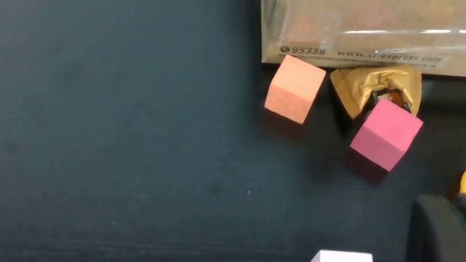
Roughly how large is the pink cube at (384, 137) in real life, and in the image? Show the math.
Actual size ≈ 5.2 cm
Edge pixels: (370, 160), (403, 109)
Apparent size = √((403 − 370)² + (160 − 109)²) = 61 px
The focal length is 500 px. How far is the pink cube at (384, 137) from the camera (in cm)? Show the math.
Distance from the camera = focal length × actual size / apparent size = 500 × 5.2 / 61 = 42.6 cm
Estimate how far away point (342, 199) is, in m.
0.417
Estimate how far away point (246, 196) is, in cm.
40.7
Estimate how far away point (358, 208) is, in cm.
41.4
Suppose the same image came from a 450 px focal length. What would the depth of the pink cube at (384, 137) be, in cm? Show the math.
Distance from the camera = focal length × actual size / apparent size = 450 × 5.2 / 61 = 38.4 cm
